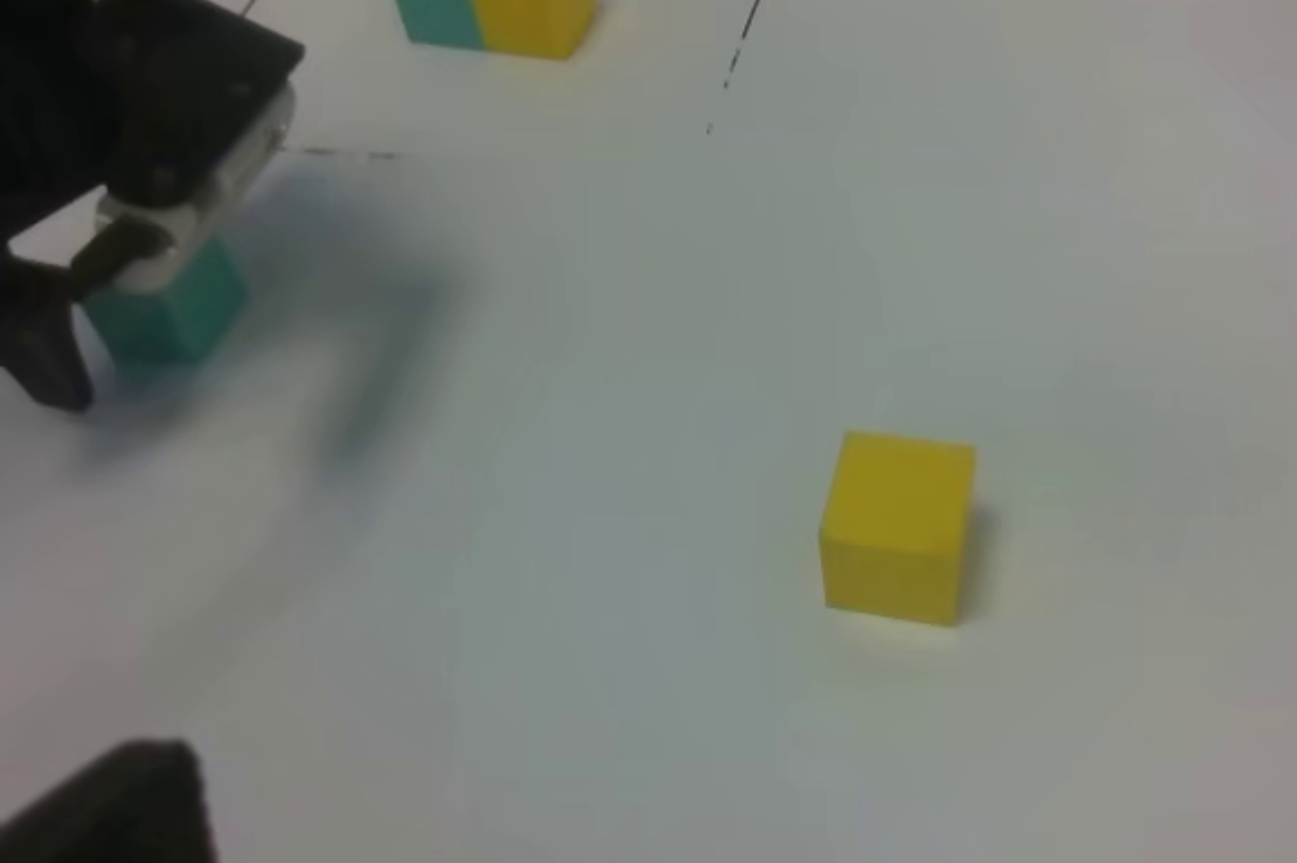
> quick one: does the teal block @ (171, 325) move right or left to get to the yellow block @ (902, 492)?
right
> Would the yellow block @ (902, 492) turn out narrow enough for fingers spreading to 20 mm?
Nope
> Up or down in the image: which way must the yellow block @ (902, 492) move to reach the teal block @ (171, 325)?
up
